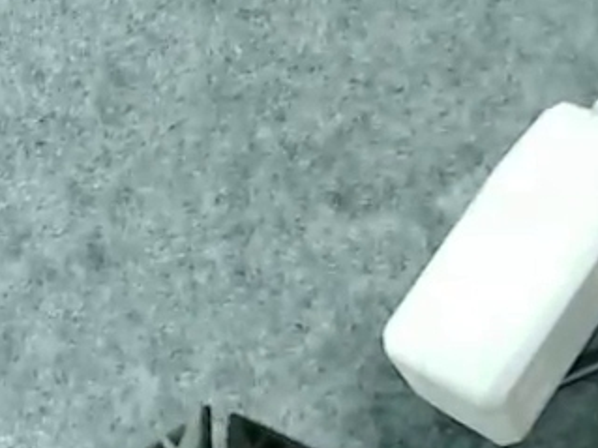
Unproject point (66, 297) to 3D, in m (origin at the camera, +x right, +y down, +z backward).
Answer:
(-0.057, 0.018, -0.207)

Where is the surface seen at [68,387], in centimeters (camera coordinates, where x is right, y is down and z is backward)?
(-5.5, 3.9, -20.0)

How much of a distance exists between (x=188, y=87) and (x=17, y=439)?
9.6 cm

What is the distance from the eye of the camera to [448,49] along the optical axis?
202 mm

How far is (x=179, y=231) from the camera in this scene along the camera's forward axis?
205 mm

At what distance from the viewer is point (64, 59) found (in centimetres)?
22.9

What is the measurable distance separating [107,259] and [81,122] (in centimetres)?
3.9

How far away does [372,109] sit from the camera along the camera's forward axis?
7.96 inches

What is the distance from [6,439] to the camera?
0.652 ft

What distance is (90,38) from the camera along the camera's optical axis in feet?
0.751

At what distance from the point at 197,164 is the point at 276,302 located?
4.2 cm

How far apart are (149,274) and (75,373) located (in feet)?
0.097

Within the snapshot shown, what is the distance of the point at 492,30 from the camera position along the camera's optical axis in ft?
0.656

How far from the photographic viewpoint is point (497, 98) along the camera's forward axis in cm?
19.4
